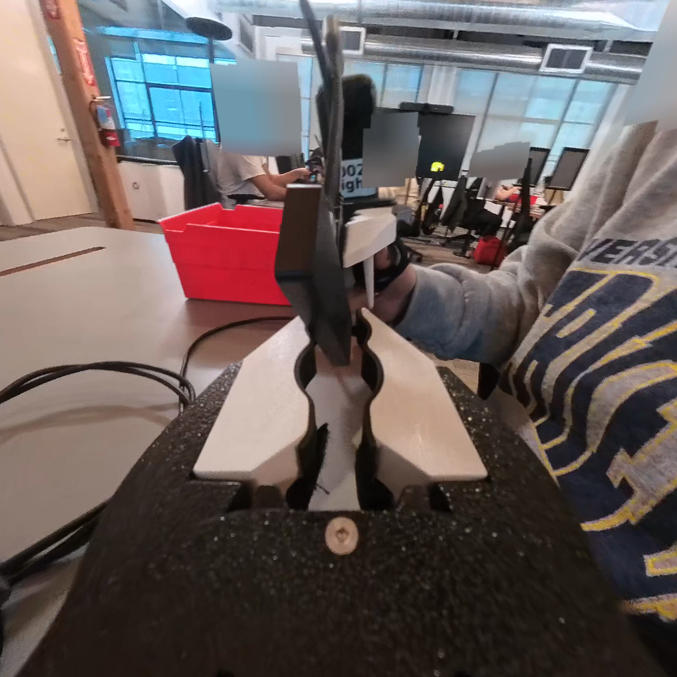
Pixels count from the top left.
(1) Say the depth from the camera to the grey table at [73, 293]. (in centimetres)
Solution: 38.4 centimetres
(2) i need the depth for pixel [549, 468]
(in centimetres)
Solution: 19.2 centimetres
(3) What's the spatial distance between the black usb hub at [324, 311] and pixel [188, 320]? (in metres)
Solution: 0.314 metres
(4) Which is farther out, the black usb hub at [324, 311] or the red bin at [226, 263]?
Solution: The red bin
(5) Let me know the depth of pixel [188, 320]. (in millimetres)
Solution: 350 millimetres
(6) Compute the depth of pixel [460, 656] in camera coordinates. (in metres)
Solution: 0.038 metres
